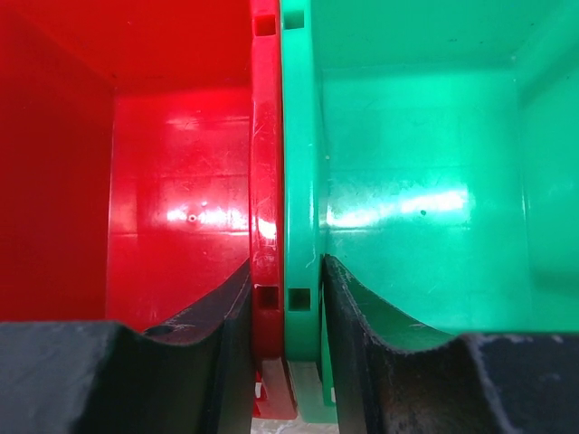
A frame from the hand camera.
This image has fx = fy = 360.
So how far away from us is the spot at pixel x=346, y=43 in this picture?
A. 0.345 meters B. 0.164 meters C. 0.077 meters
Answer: B.
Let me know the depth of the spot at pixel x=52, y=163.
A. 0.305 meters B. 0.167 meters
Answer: B.
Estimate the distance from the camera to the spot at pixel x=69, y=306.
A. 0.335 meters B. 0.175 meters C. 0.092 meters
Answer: B.
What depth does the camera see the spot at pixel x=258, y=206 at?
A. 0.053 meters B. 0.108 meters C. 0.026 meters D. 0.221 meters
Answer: B.
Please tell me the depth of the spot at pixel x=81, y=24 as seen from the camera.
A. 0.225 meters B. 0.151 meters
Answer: B.
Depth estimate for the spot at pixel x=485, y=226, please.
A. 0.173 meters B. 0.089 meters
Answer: A.
